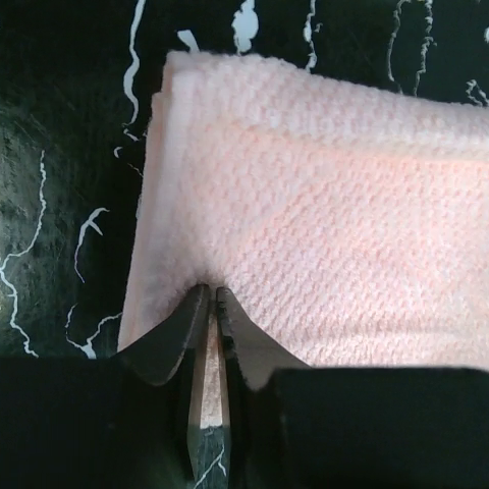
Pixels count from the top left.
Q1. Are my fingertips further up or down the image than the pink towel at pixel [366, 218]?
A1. down

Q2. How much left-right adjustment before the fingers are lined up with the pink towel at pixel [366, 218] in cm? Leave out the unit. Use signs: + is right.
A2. 6.1

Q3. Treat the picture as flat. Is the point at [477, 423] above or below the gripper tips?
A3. below

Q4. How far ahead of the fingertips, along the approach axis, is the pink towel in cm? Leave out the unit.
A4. 2.8

